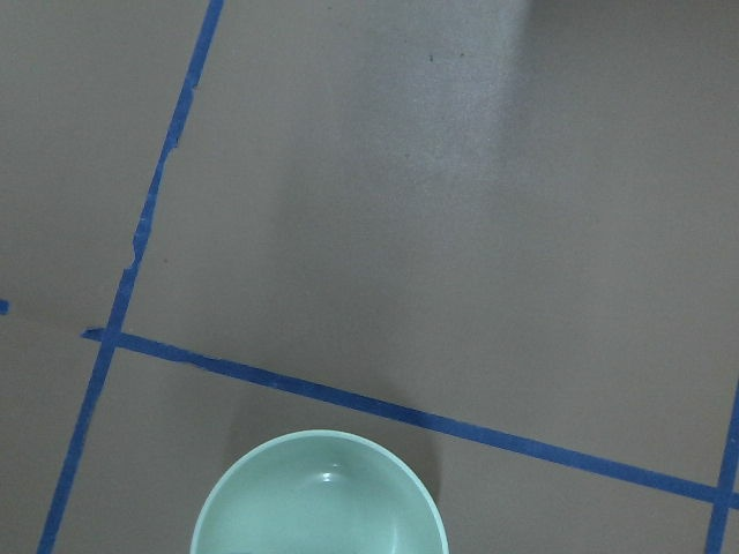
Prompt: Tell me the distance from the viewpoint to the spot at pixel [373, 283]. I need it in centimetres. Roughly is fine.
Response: 35 cm.

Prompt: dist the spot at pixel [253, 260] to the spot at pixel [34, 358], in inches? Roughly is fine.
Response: 6 in.

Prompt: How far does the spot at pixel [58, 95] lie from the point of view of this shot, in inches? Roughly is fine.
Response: 14 in.

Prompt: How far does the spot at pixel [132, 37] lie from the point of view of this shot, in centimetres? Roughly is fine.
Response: 37 cm.

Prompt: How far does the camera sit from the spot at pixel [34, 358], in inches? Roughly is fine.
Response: 13 in.

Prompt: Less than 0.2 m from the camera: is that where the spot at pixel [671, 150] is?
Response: No.

